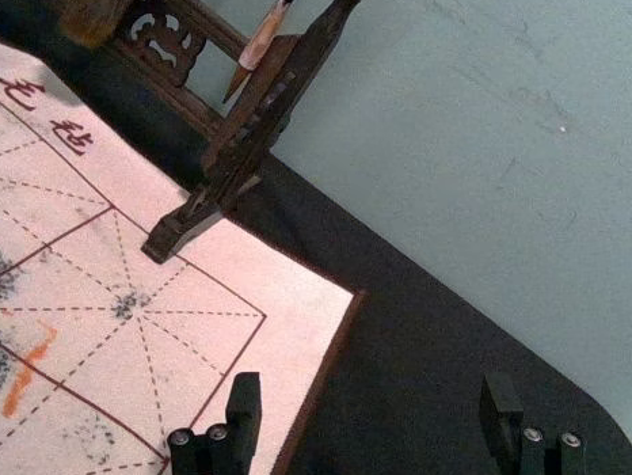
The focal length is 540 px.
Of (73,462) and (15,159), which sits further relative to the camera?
(15,159)

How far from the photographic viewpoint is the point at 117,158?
1.034 feet

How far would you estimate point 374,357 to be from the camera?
321 millimetres

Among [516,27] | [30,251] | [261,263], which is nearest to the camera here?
[30,251]

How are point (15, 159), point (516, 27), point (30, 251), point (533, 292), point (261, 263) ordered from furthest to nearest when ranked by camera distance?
point (533, 292)
point (516, 27)
point (261, 263)
point (15, 159)
point (30, 251)

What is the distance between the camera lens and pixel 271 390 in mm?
260

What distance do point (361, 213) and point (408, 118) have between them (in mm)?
86

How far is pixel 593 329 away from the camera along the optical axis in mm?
425

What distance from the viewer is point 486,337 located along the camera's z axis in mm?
414

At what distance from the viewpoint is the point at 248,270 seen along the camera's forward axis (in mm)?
310

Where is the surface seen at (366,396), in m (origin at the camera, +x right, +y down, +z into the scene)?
(0.028, 0.087, 0.293)

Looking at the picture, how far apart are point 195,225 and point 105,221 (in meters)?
0.045

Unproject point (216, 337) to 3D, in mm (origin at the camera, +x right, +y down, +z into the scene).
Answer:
(-48, 48, 265)

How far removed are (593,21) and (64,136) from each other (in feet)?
1.089

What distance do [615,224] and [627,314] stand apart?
8.0 centimetres

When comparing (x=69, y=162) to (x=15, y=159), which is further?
(x=69, y=162)

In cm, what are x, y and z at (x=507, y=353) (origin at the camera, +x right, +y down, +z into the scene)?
(15.1, 9.1, 41.5)

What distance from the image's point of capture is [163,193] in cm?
31.8

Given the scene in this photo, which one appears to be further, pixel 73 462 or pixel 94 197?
pixel 94 197

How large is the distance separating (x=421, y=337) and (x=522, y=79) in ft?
0.632

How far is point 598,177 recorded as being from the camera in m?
0.374

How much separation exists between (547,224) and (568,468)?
0.306 m

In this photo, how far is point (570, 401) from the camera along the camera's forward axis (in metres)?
0.420
